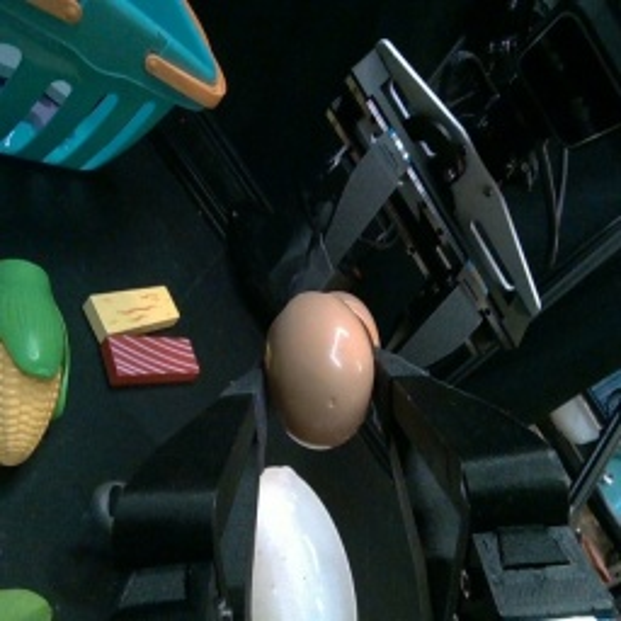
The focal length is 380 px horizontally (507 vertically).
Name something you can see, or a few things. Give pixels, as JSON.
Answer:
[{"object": "rounded shell", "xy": [323, 360]}]

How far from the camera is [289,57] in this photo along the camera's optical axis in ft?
1.863

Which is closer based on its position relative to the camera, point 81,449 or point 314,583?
point 81,449

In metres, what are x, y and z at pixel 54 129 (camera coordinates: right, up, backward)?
(-0.192, 0.103, -0.281)

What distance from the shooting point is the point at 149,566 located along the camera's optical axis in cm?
6.9

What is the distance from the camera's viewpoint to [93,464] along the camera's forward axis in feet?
0.753

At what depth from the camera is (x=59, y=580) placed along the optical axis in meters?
0.190

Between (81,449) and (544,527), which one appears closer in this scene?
(544,527)

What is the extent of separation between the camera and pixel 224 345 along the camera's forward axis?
1.277 feet

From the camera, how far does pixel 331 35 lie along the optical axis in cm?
55.0

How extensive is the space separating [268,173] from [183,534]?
596mm

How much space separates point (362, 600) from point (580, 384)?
484 millimetres

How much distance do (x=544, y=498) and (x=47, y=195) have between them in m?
0.352

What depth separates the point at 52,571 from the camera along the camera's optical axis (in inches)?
7.46

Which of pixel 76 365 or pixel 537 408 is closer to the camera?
pixel 76 365

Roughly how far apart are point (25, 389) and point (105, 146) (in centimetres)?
20.3

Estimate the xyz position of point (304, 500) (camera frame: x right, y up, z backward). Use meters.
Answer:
(-0.006, -0.119, -0.320)

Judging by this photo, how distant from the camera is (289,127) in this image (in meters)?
0.599
